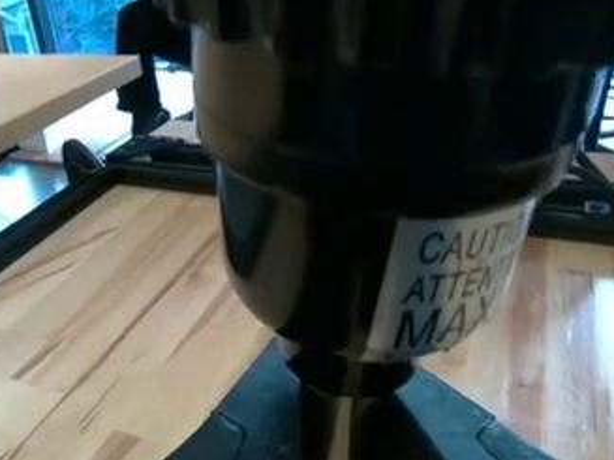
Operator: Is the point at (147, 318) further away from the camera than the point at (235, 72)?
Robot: Yes
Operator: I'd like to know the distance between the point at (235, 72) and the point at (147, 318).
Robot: About 38.5 cm
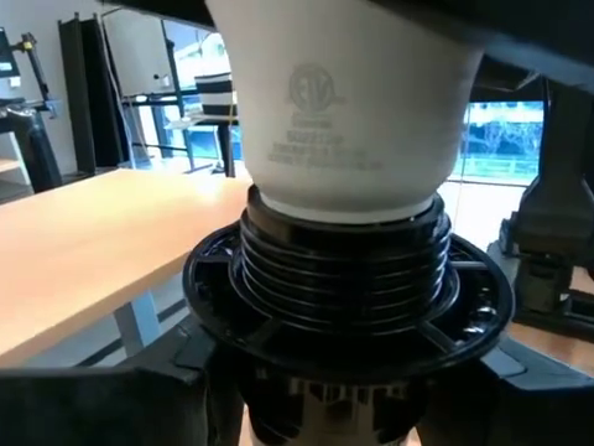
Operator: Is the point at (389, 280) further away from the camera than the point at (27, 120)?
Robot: No
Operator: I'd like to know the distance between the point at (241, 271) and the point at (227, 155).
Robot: About 283.6 cm
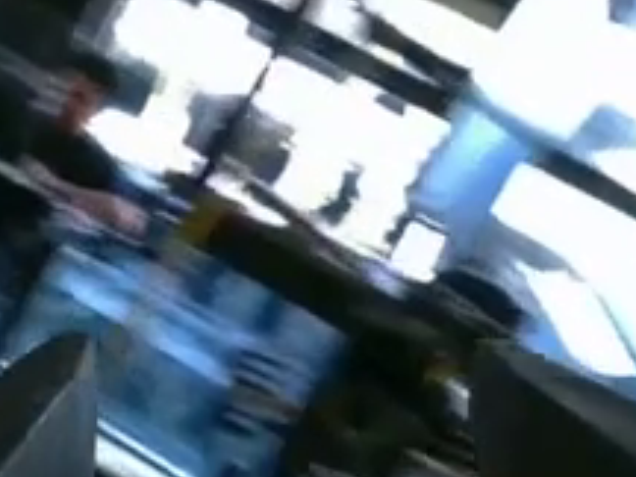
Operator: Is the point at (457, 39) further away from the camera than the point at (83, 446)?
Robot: Yes
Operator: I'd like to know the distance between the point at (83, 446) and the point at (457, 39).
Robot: About 282.5 cm
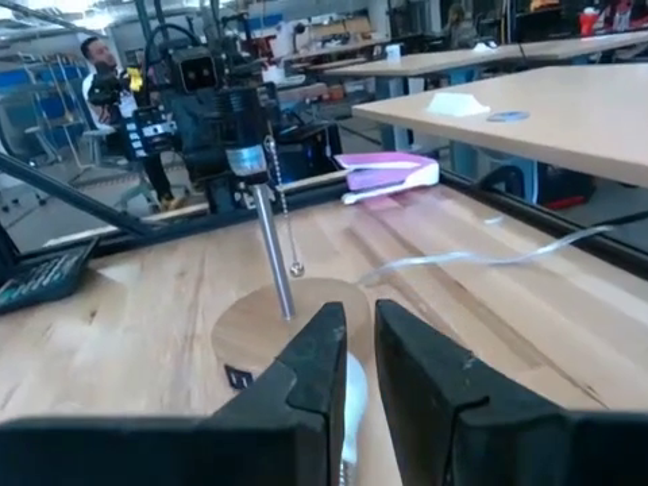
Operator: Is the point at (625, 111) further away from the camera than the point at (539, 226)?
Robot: Yes
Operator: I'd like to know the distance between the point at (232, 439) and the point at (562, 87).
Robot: About 119.1 cm
